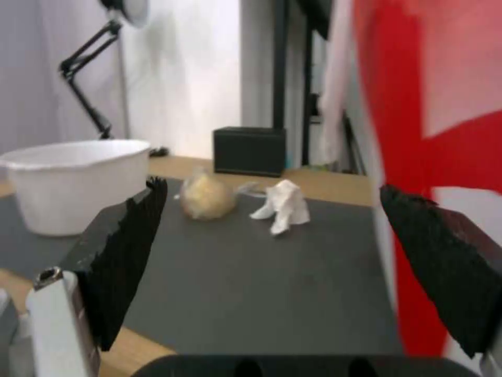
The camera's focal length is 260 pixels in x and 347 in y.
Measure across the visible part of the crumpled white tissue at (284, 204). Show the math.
Actual span: about 9.4 cm
Opposite edges: (254, 218), (303, 197)
Span in the image = sqrt((303 - 254)^2 + (218 - 197)^2) = 53 px
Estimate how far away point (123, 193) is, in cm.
43.6
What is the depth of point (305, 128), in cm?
146.8
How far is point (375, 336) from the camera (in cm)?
25.3
